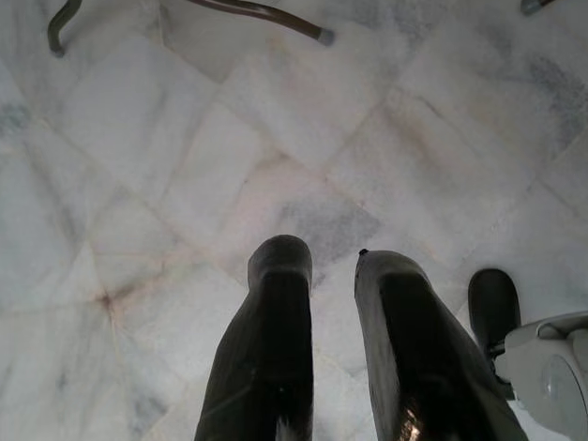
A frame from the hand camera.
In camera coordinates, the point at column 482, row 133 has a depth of 0.64m.
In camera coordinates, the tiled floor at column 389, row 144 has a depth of 0.67m.
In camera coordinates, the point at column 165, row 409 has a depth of 0.78m.
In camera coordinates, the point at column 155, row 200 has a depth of 0.81m.
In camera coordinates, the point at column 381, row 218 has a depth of 0.67m.
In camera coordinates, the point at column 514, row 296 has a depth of 0.60m.
